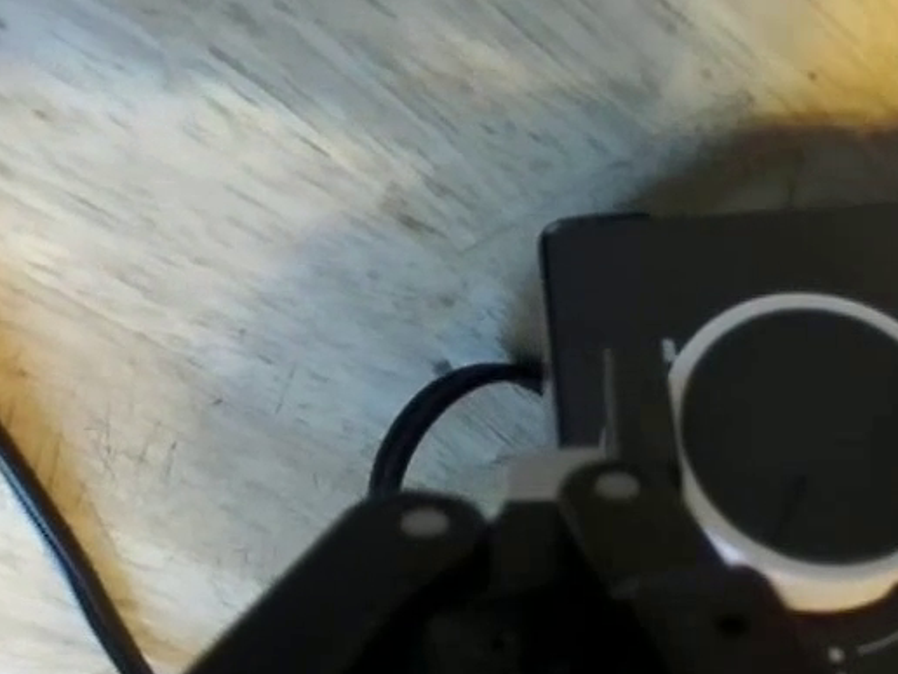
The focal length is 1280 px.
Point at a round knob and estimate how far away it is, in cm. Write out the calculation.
Location: (829, 457)
Edges: (806, 295), (847, 606)
Size in the image = √((847 − 806)² + (606 − 295)²) = 314 px
True size ≈ 4.7 cm
Depth = focal length × true size ÷ size in the image = 1280 × 4.7 ÷ 314 = 19.2 cm
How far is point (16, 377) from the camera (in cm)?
27.8
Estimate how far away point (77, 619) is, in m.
0.364
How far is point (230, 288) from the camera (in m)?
0.261
